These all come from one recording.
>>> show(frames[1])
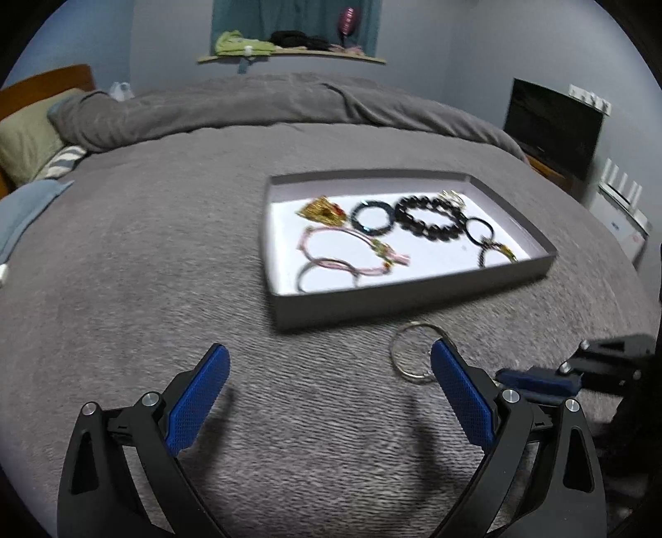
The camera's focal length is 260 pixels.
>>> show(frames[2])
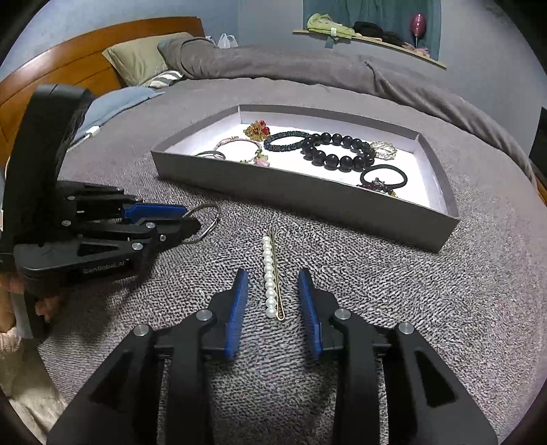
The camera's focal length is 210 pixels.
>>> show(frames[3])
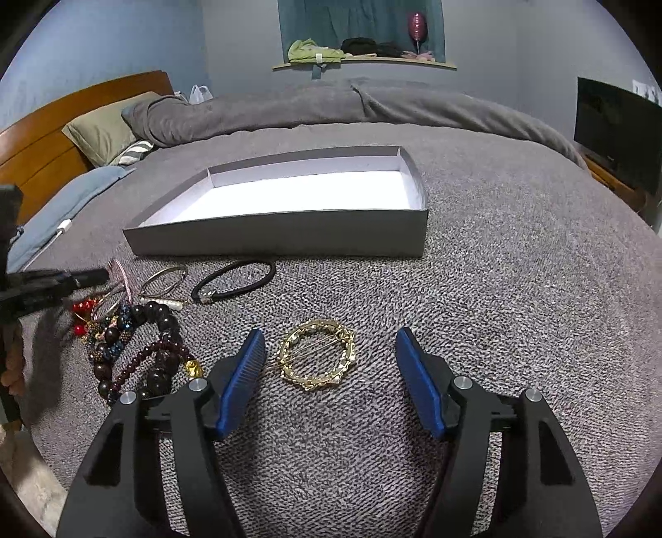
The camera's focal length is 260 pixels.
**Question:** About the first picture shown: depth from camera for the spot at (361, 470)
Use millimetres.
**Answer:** 99

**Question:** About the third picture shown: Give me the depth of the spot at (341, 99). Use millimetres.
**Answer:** 658

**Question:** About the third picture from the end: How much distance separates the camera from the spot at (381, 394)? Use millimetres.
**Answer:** 134

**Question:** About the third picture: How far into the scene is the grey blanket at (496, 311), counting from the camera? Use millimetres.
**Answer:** 126

